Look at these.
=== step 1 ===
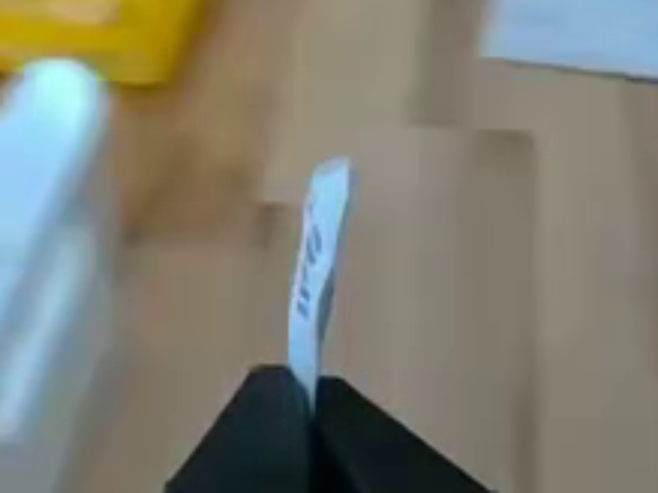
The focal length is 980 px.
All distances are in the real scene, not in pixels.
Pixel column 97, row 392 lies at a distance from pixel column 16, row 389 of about 6.1 cm.
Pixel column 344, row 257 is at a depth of 30.2 cm.
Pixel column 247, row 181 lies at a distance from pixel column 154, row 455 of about 10.7 cm.
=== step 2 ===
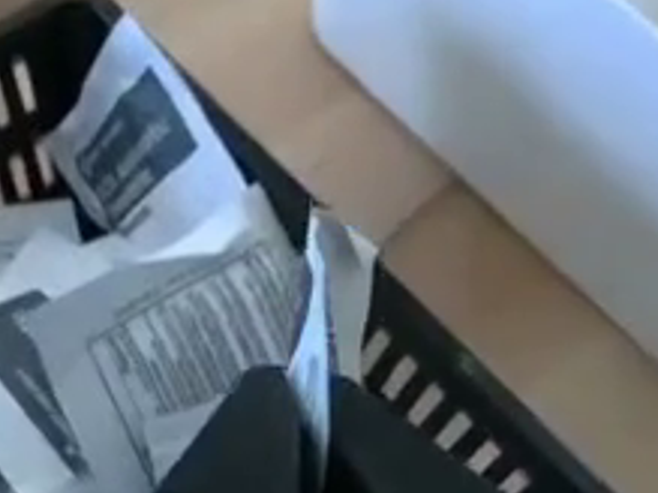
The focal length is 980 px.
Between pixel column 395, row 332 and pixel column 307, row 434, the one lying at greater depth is pixel column 395, row 332.
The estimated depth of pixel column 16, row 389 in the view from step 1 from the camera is 20.5 cm.
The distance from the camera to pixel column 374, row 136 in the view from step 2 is 26.1 cm.
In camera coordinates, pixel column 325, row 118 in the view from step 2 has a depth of 26.1 cm.
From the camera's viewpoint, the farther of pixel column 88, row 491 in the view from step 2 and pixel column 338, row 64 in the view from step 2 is pixel column 338, row 64 in the view from step 2.
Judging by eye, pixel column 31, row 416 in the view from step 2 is 15.8 cm from the camera.
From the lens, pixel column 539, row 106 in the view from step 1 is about 35.0 cm away.
